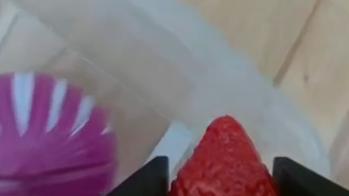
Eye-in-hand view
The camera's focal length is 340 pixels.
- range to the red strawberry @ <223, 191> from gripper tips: 24 mm
